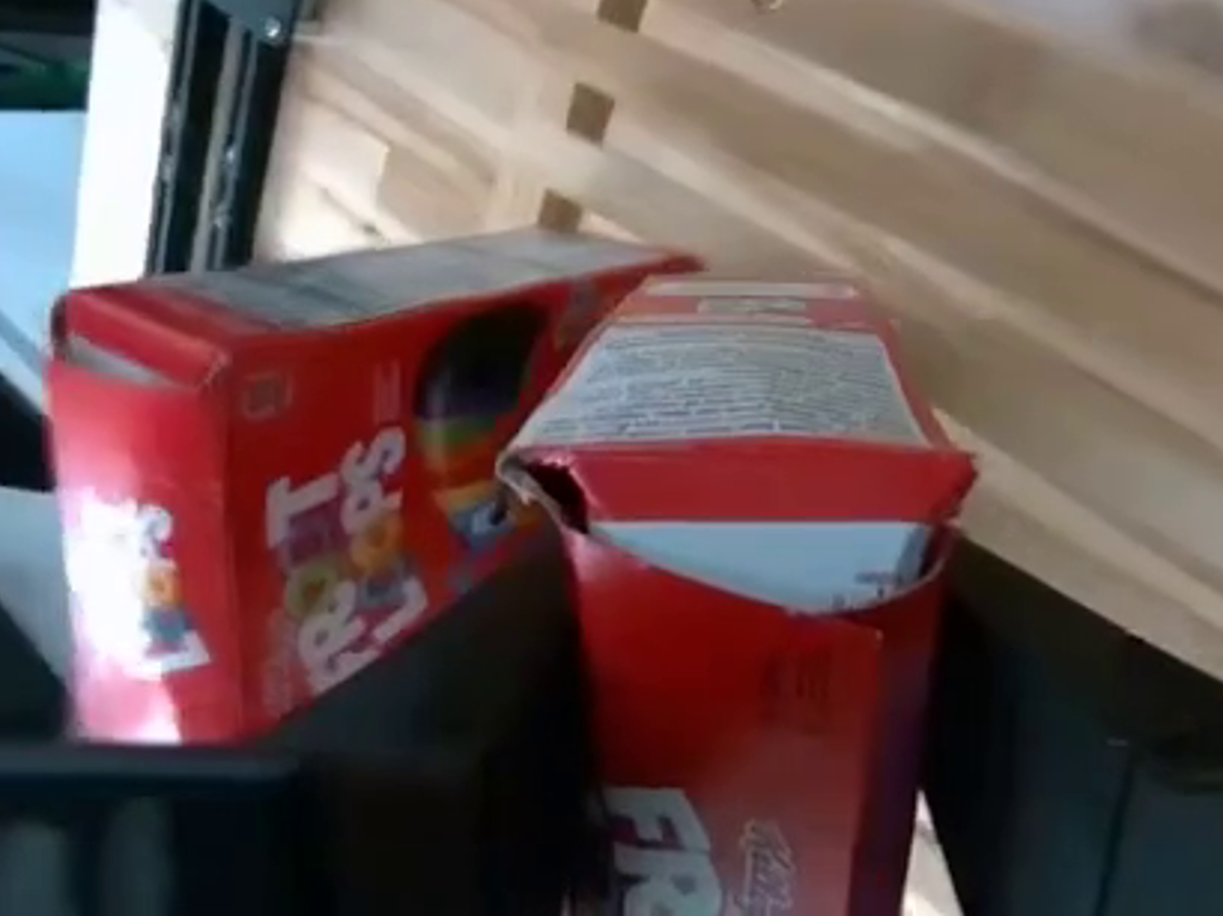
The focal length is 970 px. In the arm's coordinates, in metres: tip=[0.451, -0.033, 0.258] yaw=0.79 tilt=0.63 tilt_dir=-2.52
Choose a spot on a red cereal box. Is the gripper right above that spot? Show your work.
Red cereal box: at (738, 592)
Where the gripper would land: (1171, 281)
Offset right in the image ≈ 0.016 m (measured parallel to the ground, though from here the point appears left of the landing spot)
Offset up in the image ≈ 0.012 m (measured parallel to the ground, though from here the point appears below the landing spot)
Image right, in the arm's axes = (cos(yaw), sin(yaw)) = (cos(0.79), sin(0.79)) = (0.704, 0.710)
Image up, in the arm's axes = (-sin(yaw), cos(yaw)) = (-0.710, 0.704)
Move = offset right × image right + offset up × image up = 0.016 × (0.704, 0.710) + 0.012 × (-0.710, 0.704) = (0.003, 0.020) m
Goal = tip + move = (0.451, -0.033) + (0.003, 0.020) = (0.454, -0.013) m
Length of the move = √(0.003² + 0.020²) = 0.02022 m
Lined up (within 0.02 m)? 0.02022 ≥ 0.02, so no
